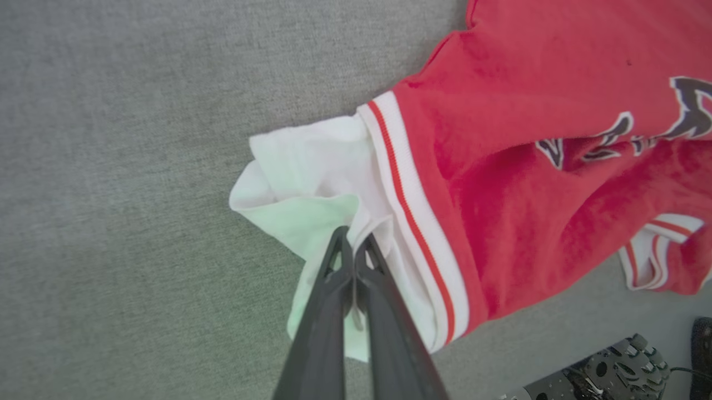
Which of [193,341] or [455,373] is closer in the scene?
[193,341]

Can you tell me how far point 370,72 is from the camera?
0.459 feet

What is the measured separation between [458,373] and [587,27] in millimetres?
227

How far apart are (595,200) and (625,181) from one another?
27 mm

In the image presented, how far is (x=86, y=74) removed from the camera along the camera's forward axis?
121 mm

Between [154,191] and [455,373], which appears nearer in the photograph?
[154,191]

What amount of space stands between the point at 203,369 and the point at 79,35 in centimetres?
16.9

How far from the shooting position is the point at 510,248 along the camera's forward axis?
0.14 meters

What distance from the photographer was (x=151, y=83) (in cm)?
12.4

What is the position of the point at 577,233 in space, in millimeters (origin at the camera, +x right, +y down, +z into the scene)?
(133, 27, 155)

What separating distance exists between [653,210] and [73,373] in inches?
12.47

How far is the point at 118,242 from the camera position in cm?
11.8

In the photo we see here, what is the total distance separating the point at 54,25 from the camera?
12.1 cm

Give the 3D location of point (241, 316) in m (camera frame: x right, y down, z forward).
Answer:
(-0.052, 0.061, 0.127)

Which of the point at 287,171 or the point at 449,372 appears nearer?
the point at 287,171

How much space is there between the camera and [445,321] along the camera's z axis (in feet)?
0.40

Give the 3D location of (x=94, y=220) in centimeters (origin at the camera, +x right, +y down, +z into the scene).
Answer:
(-11.4, 1.4, 11.6)

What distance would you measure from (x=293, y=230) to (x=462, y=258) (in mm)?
78

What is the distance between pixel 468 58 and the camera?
0.471 feet

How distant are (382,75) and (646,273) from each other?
22.7 centimetres

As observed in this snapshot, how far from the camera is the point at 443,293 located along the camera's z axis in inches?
4.76
